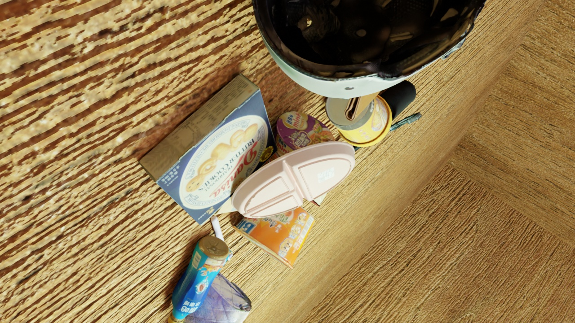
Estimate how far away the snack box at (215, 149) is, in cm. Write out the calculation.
Edge pixels: (157, 184), (261, 93)
Actual size ≈ 20.3 cm
Size in pixels = √((261 − 157)² + (184 − 93)²) = 138 px
Focal length ≈ 410 px
Distance = focal length × actual size ÷ size in pixels = 410 × 20.3 ÷ 138 = 60.3 cm
